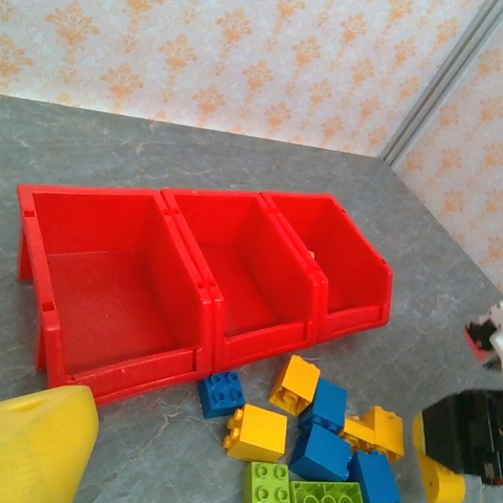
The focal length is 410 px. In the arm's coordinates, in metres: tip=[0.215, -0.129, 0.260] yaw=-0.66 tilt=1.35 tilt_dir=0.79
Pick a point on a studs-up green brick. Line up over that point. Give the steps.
Studs-up green brick: pixel (265, 479)
Spot straight below the gripper: below the picture
Error right in the picture ≈ 0.093 m
Error up in the picture ≈ 0.079 m
Picture right, in the arm's axes = (cos(yaw), sin(yaw)) = (cos(-0.66), sin(-0.66)) = (0.790, -0.613)
Picture up, in the arm's axes = (-sin(yaw), cos(yaw)) = (0.613, 0.790)
Move = error right × picture right + error up × picture up = 0.093 × (0.790, -0.613) + 0.079 × (0.613, 0.790) = (0.122, 0.005) m
Goal = tip + move = (0.215, -0.129) + (0.122, 0.005) = (0.337, -0.124) m
Length of the move = √(0.122² + 0.005²) = 0.122 m
Lined up already (within 0.02 m)? 0.122 ≥ 0.02, so no
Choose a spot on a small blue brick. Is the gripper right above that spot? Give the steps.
Small blue brick: pixel (221, 392)
Spot straight below the gripper: below the picture
Error right in the picture ≈ 0.048 m
Error up in the picture ≈ 0.139 m
Picture right, in the arm's axes = (cos(yaw), sin(yaw)) = (cos(-0.66), sin(-0.66)) = (0.790, -0.613)
Picture up, in the arm's axes = (-sin(yaw), cos(yaw)) = (0.613, 0.790)
Move = error right × picture right + error up × picture up = 0.048 × (0.790, -0.613) + 0.139 × (0.613, 0.790) = (0.123, 0.080) m
Goal = tip + move = (0.215, -0.129) + (0.123, 0.080) = (0.338, -0.049) m
Length of the move = √(0.123² + 0.080²) = 0.147 m
Lined up (within 0.02 m)? 0.147 ≥ 0.02, so no
